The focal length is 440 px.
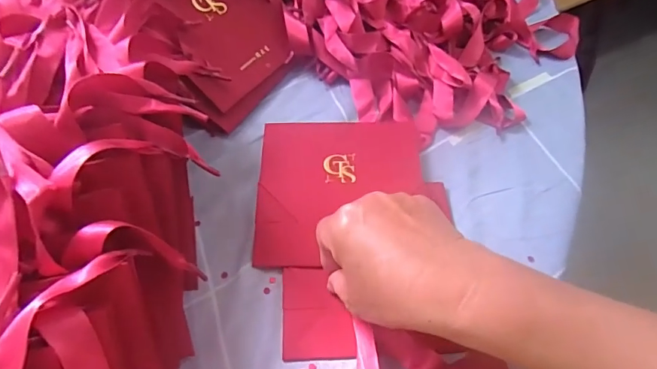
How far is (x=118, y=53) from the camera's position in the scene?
0.30 metres

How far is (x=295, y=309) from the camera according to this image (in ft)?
1.04

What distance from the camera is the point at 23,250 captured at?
227 mm

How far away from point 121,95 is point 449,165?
0.27 m

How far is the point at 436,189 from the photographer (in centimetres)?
37.9

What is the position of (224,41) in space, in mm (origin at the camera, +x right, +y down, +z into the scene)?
(-102, -141, 430)

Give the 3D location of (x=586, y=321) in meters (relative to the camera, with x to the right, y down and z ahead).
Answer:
(0.127, 0.067, 0.214)

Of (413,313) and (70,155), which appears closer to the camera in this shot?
(413,313)

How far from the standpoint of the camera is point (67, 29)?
317mm

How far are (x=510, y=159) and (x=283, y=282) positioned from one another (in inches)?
9.40

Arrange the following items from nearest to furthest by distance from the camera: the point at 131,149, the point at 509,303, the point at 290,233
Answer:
the point at 509,303 < the point at 131,149 < the point at 290,233

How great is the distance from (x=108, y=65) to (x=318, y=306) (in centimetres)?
22.2

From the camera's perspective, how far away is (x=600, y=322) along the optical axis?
8.47 inches

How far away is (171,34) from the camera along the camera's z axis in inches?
15.08

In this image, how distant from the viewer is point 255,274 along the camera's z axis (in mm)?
332

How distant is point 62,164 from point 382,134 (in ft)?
0.82

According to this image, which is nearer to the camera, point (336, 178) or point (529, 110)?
point (336, 178)

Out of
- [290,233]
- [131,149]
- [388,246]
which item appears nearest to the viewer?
[388,246]

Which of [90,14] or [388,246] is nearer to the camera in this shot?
[388,246]

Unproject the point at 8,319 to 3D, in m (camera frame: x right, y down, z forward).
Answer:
(-0.153, 0.065, 0.211)

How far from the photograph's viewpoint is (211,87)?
0.41m

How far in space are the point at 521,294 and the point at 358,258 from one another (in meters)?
0.09

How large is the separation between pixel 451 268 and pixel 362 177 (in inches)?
6.14
